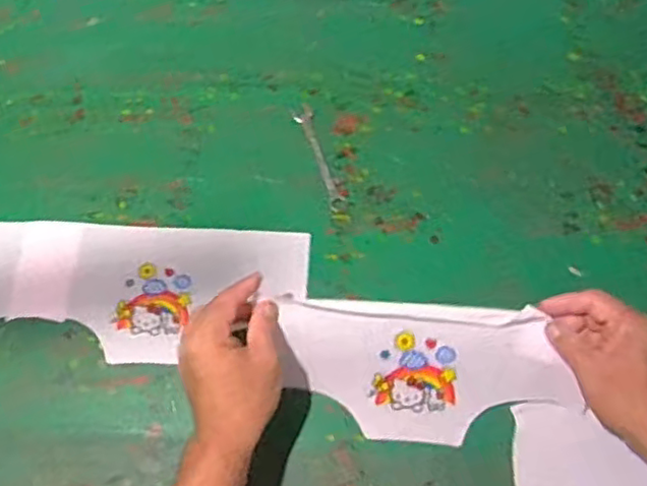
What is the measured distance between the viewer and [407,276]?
706 millimetres

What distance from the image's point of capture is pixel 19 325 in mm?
677

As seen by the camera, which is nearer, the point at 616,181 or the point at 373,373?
the point at 373,373

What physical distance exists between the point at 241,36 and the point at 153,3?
0.138m

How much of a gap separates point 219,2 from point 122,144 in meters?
0.237

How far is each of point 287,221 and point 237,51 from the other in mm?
243

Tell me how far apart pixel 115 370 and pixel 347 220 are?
292 millimetres

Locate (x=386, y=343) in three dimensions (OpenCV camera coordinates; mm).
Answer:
(59, 95, 621)

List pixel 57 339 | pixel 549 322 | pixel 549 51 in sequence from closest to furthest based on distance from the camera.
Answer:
pixel 549 322
pixel 57 339
pixel 549 51

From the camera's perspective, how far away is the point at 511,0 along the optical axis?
2.855 ft

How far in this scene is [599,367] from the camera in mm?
547

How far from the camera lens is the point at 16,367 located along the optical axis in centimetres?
65.5

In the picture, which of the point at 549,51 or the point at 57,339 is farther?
the point at 549,51

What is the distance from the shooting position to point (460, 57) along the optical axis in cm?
82.9

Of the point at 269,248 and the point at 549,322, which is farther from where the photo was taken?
the point at 269,248

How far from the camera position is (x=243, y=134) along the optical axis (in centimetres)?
77.2

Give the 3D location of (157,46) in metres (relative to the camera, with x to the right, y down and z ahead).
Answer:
(-0.209, -0.246, 0.833)

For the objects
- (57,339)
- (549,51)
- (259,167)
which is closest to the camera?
(57,339)

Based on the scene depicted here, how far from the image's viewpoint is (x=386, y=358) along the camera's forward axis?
0.624 meters

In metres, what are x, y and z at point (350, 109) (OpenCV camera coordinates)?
(0.031, -0.157, 0.790)

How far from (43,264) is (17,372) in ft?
0.393

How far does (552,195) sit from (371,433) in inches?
13.31

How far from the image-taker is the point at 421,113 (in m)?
0.792
